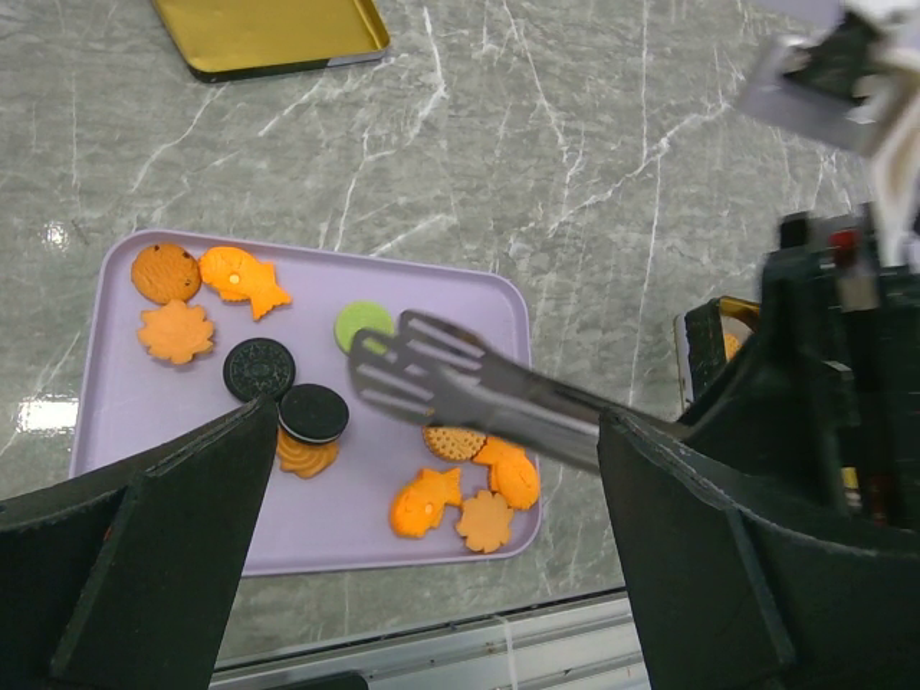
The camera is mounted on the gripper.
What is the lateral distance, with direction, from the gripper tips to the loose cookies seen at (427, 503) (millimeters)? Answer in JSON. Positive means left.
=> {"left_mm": 16}
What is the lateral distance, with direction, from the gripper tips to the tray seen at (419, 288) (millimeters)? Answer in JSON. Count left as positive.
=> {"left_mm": 28}
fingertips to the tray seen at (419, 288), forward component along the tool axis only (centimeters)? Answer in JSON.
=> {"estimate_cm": 23.9}
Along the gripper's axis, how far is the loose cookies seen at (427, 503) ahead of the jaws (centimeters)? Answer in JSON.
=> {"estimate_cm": 8.3}
